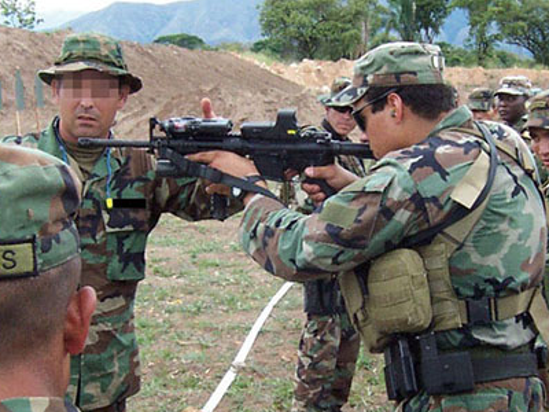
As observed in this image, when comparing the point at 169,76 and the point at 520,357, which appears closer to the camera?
the point at 520,357

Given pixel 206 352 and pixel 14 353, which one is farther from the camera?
pixel 206 352

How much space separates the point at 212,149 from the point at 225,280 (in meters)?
6.31

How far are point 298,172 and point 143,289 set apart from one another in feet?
19.9

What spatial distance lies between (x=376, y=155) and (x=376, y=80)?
300 millimetres

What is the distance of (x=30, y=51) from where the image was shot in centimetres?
3540

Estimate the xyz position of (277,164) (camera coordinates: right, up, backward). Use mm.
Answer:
(15, 161, -3540)

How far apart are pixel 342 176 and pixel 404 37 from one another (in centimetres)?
7220

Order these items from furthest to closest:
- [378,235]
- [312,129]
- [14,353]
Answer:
[312,129] → [378,235] → [14,353]

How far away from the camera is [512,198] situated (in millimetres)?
3020

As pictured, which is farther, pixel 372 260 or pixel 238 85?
pixel 238 85

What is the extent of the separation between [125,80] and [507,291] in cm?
189

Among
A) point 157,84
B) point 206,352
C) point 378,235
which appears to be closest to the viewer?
point 378,235

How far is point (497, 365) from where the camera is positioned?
117 inches

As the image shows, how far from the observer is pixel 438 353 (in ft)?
9.71

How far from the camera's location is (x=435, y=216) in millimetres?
2871

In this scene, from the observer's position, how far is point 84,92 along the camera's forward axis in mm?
3792

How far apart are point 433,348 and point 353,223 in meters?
0.52

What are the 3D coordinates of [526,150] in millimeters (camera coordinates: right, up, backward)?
(912, 202, -3259)

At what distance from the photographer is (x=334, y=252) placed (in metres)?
2.85

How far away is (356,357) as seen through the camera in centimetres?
567

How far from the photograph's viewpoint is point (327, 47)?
6646cm

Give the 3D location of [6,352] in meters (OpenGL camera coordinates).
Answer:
(-0.42, -0.23, -1.47)
